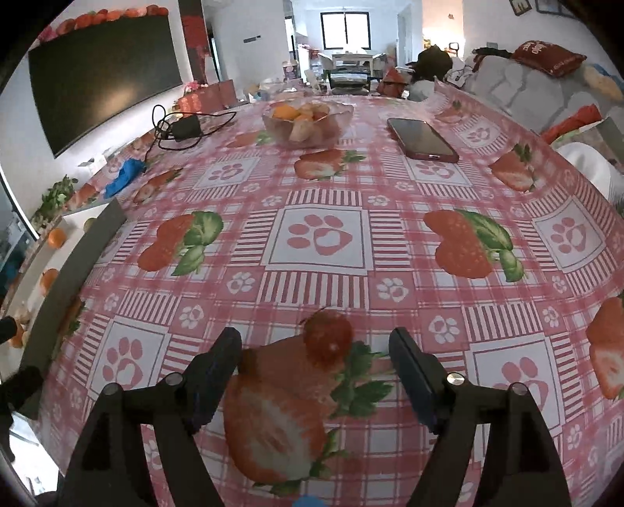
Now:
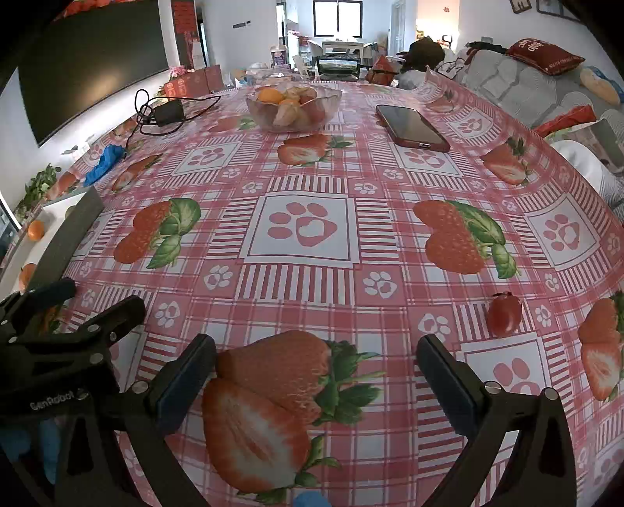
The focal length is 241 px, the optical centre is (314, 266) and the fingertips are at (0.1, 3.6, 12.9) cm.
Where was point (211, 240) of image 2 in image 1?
[233, 249]
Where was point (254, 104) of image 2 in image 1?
[270, 120]
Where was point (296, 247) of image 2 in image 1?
[314, 256]
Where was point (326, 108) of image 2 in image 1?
[339, 123]
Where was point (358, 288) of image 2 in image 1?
[372, 293]
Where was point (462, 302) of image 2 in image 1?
[470, 304]
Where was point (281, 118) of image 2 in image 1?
[296, 134]
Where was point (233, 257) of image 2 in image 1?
[254, 265]
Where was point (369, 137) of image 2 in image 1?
[381, 151]
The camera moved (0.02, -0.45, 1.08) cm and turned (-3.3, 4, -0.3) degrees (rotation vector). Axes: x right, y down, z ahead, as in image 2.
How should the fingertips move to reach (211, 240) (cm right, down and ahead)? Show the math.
In image 1: (233, 249)
Lens distortion: small
Without the rotation = (233, 249) rotated by (3.3, -4, 0.3) degrees = (213, 234)
Parallax in y = 234 − 240 = -6 px, too small to triangulate
Depth by eye ≈ 16.1 cm
Right of the camera ≈ -7.4 cm
Down from the camera ≈ -1.9 cm
Offset = (right, down, depth) − fingertips = (-7.4, -1.9, 16.1) − (0.1, 3.6, 12.9) = (-7.5, -5.5, 3.2) cm
If I closed now, would that point be between the fingertips? no
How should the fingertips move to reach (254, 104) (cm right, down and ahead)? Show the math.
In image 1: (270, 120)
Lens distortion: too large to triangulate
Depth by eye ≈ 23.9 cm
Right of the camera ≈ -7.3 cm
Down from the camera ≈ -19.7 cm
Offset = (right, down, depth) − fingertips = (-7.3, -19.7, 23.9) − (0.1, 3.6, 12.9) = (-7.4, -23.3, 11.0) cm
If I closed now, would that point be between the fingertips? no
